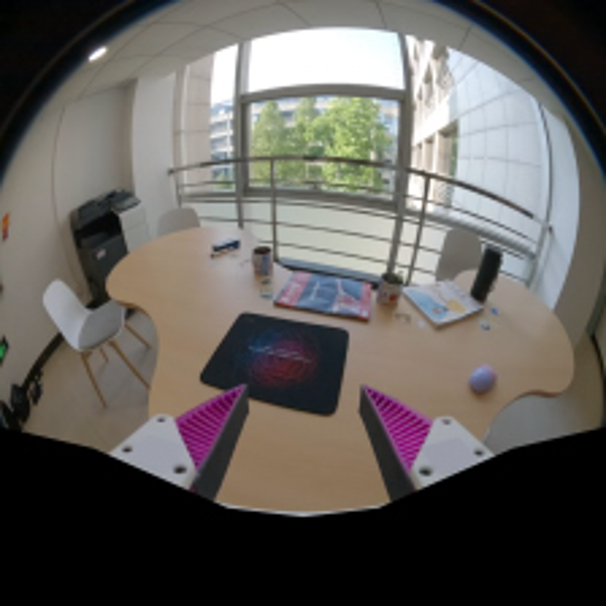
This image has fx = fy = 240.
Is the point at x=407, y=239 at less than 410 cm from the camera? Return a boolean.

true

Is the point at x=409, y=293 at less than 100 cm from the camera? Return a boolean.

true

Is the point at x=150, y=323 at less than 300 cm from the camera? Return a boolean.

true

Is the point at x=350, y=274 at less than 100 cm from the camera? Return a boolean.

false

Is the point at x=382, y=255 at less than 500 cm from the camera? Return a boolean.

true

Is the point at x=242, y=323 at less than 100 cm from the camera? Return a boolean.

true

